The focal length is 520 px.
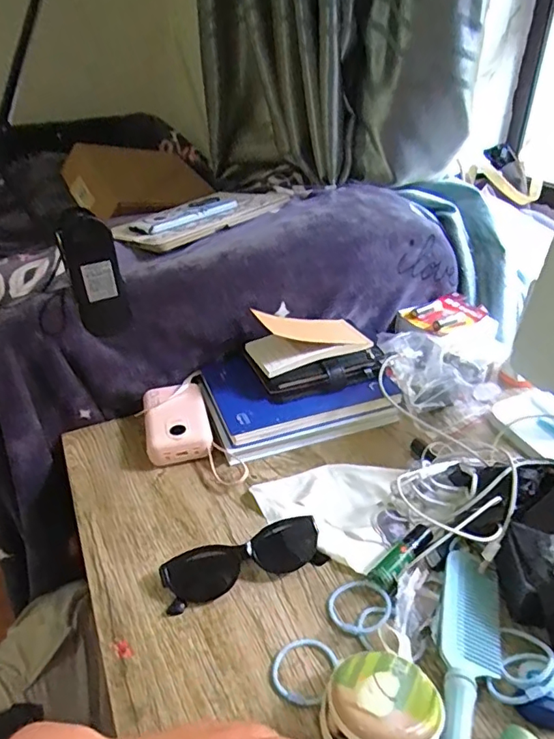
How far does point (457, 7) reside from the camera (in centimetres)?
66.2

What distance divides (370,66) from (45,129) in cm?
120.4

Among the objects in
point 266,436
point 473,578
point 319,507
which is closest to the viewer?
point 473,578

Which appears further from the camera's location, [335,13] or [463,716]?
[335,13]

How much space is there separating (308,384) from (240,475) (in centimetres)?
13.4

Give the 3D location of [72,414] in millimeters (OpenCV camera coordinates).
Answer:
(-234, 51, 595)

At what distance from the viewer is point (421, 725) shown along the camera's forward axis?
313mm

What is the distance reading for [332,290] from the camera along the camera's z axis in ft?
2.21

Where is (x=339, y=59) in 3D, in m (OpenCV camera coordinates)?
(0.095, -0.467, 0.784)

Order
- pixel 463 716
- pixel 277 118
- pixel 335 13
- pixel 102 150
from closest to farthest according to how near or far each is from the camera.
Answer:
pixel 463 716, pixel 335 13, pixel 277 118, pixel 102 150

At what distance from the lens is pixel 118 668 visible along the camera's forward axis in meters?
0.39

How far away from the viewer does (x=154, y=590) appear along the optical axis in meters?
0.44

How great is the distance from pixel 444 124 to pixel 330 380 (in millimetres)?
460

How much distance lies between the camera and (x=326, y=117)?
2.779 feet

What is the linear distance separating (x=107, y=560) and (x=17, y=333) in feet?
0.80

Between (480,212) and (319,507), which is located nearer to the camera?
(319,507)

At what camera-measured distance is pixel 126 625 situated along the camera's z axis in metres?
0.41

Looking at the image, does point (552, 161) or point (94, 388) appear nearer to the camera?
point (94, 388)

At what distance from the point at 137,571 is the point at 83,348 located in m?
0.24

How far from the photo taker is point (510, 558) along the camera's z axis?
1.367 feet

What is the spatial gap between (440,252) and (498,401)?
243 millimetres

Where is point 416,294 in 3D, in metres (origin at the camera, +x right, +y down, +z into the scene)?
(0.206, -0.111, 0.766)

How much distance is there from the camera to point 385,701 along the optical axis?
32.5 centimetres
